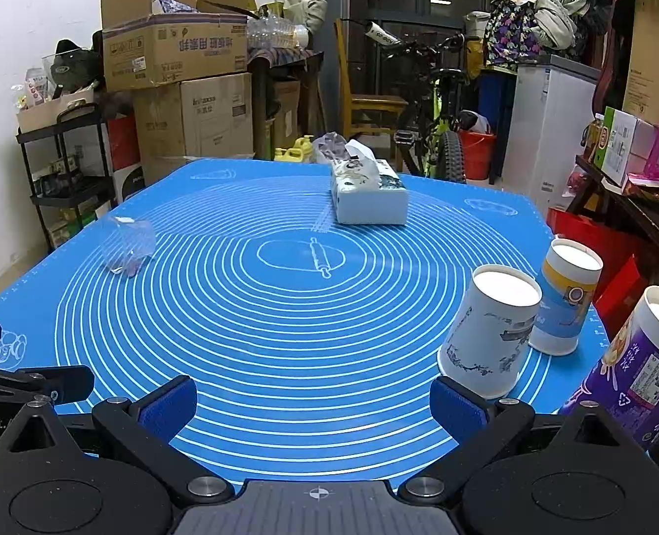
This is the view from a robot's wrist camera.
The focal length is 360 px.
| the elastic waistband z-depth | Not in this picture |
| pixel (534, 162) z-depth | 131.8 cm |
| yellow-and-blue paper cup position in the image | (567, 303) |
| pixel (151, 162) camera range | 113.8 cm |
